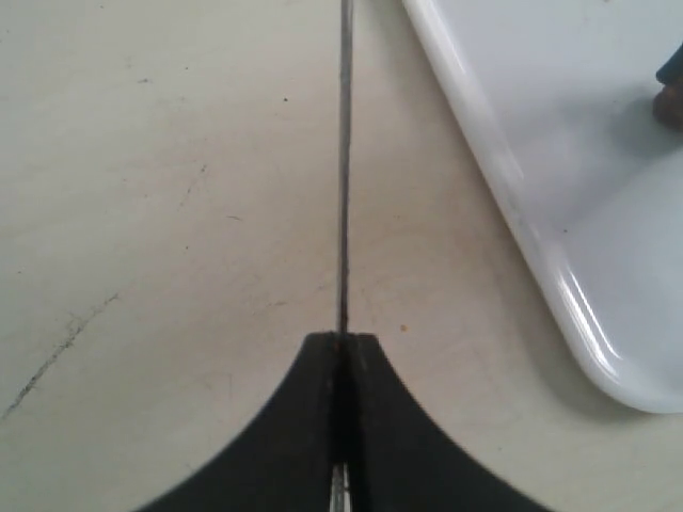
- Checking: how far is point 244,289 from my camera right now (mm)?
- 231 millimeters
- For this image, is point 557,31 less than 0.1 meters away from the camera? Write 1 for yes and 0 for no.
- 0
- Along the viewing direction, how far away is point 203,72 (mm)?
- 267 millimeters
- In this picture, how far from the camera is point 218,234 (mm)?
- 239 millimeters
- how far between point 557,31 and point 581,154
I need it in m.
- 0.067 meters
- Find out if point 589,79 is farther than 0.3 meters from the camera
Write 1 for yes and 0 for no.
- 0
